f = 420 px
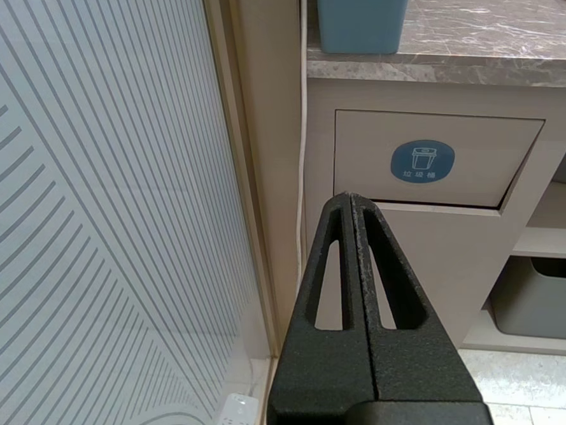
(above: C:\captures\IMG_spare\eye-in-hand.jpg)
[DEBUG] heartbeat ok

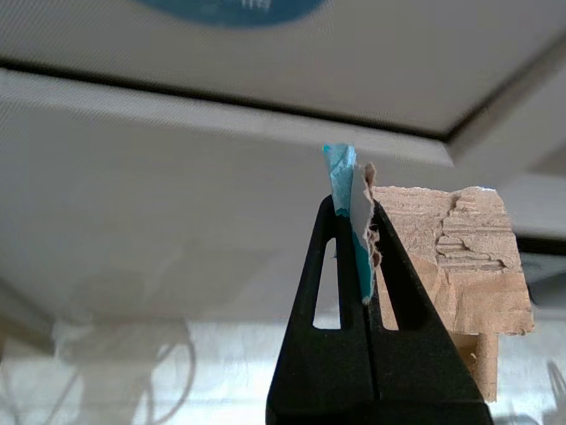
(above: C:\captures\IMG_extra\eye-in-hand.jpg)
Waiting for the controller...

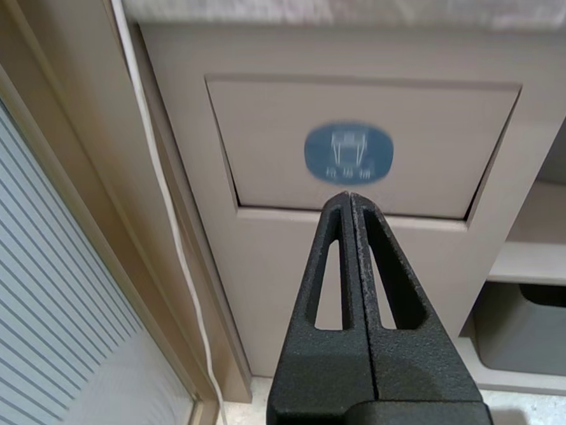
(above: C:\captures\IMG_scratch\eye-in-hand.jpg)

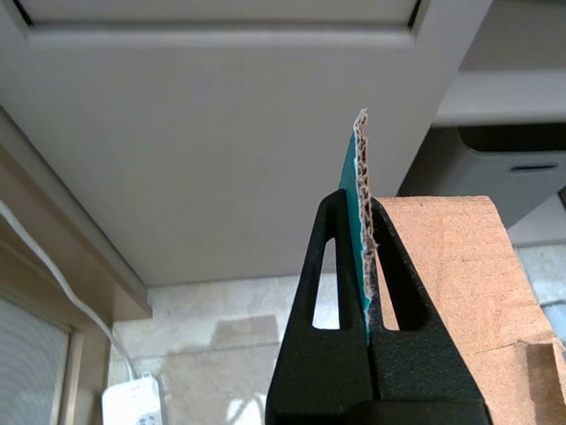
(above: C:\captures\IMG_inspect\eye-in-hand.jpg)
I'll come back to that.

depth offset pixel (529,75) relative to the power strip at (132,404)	-19.4 cm.
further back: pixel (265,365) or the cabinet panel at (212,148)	Pixel (265,365).
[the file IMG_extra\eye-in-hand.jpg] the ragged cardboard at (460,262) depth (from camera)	11.8 cm.
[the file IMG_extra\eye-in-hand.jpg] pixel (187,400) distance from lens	66.8 cm.
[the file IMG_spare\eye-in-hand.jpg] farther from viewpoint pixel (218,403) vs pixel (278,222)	Pixel (278,222).
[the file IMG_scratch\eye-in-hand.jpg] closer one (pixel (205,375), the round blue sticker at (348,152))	The round blue sticker at (348,152).
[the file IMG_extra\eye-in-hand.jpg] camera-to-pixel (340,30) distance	16.9 cm.
